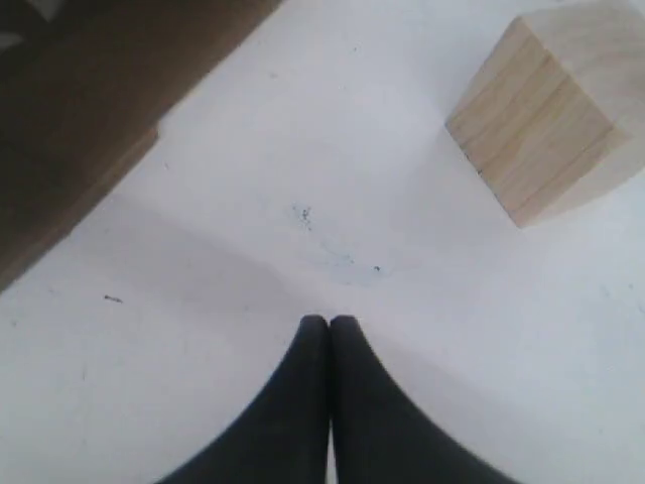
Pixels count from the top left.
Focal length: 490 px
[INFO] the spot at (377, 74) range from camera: 24.4 centimetres.
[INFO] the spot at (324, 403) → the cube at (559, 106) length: 13.8 centimetres.
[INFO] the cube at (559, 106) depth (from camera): 17.0 centimetres.
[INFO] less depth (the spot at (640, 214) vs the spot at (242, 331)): The spot at (242, 331).
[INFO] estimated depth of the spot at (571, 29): 18.0 centimetres.
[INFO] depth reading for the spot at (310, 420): 7.4 centimetres.
